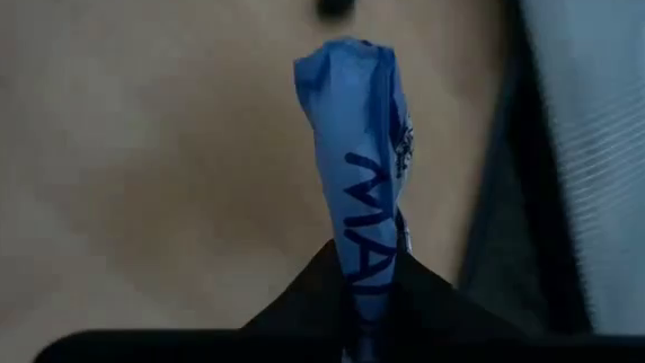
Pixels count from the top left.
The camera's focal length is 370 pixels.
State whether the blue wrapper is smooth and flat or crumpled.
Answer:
Crumpled
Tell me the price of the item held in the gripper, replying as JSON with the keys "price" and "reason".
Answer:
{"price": null, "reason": "The photo doesn't show what the item cost, so I can't tell."}
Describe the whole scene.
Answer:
A dark gripper holds a crumpled blue wrapper with dark lettering on it, above a blurry tan surface. On the right is a pale, ridged-looking area with a dark edge. The lighting is dim, and a small dark object is partly visible at the top.
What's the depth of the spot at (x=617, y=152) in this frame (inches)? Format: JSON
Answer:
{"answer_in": 5.3}
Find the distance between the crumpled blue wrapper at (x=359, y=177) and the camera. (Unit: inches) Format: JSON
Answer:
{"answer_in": 2.5}
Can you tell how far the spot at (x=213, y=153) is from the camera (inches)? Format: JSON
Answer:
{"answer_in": 4.8}
